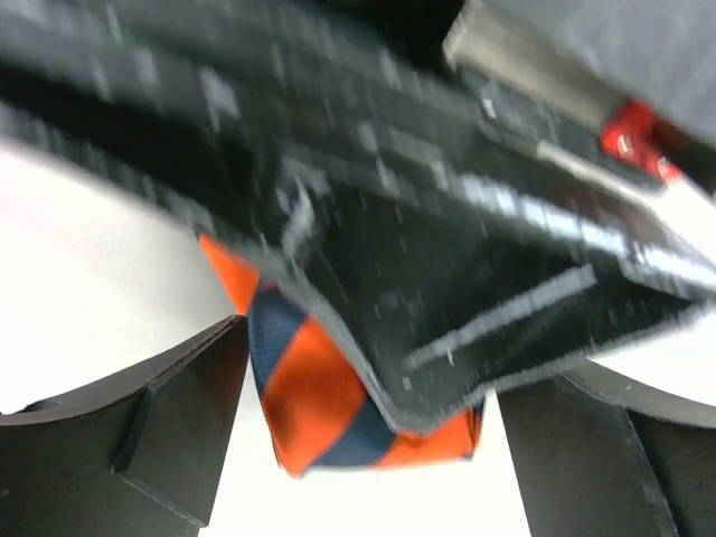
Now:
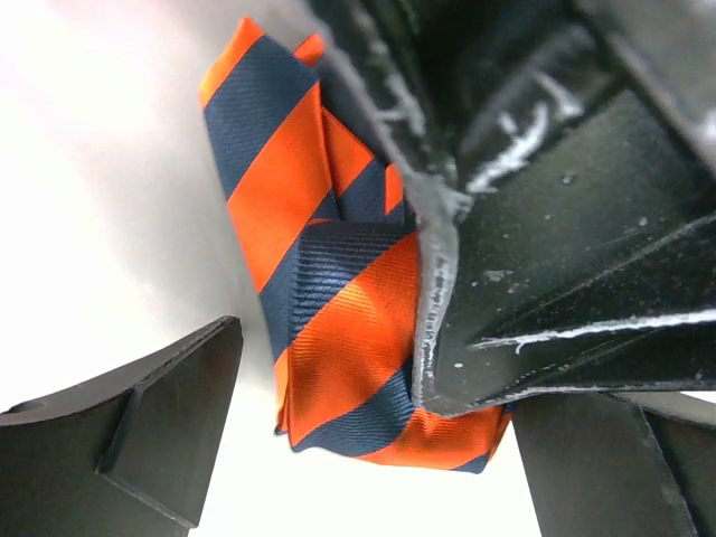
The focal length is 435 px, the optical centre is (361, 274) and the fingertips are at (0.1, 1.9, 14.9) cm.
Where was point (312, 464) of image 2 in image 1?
[313, 485]
